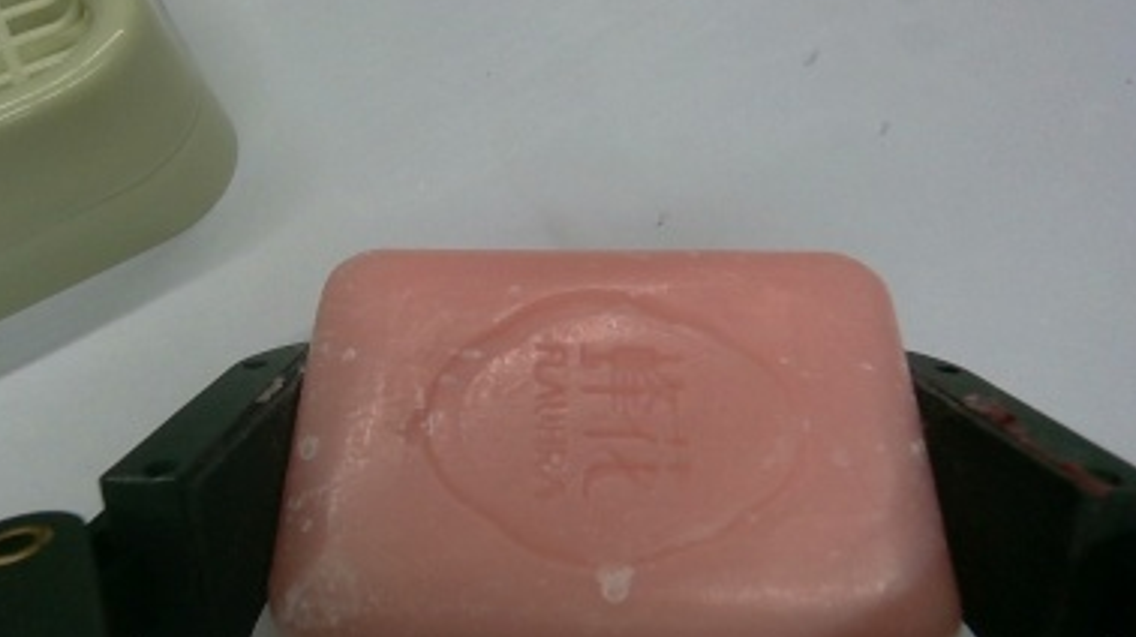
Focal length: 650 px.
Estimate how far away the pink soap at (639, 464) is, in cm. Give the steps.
Actual span ≈ 7.2 cm
Endpoints: (290, 464), (927, 464)
Apparent span = 927 − 290 = 637 px
Depth = focal length × actual span ÷ apparent span = 650 × 7.2 ÷ 637 = 7.3 cm
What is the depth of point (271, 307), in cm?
11.5
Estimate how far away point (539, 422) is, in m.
0.073
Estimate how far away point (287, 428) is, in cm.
7.9
